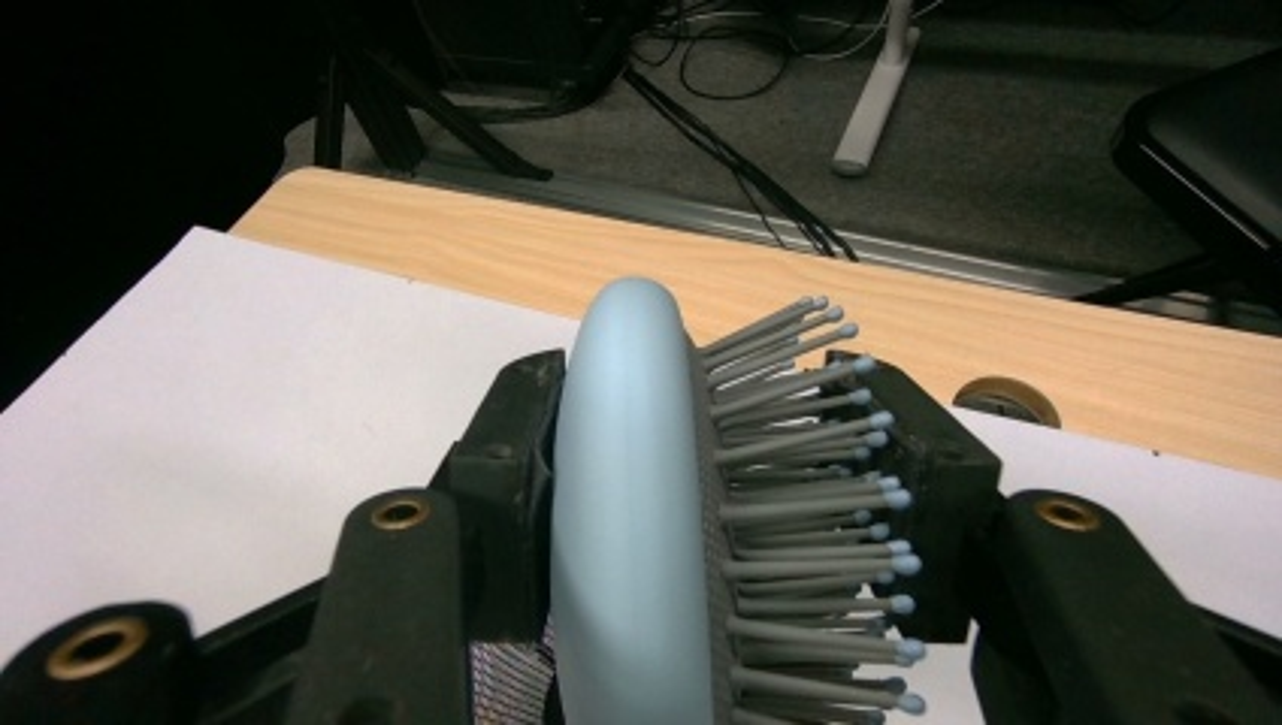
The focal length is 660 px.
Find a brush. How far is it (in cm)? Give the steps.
Location: (727, 554)
Edges: (554, 501), (911, 501)
Size in pixels = 911 - 554 = 357 px
Actual size ≈ 4.2 cm
Depth = focal length · actual size / size in pixels = 660 · 4.2 / 357 = 7.8 cm
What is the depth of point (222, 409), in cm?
37.7
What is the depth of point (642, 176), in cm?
143.8
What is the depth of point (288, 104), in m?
1.426
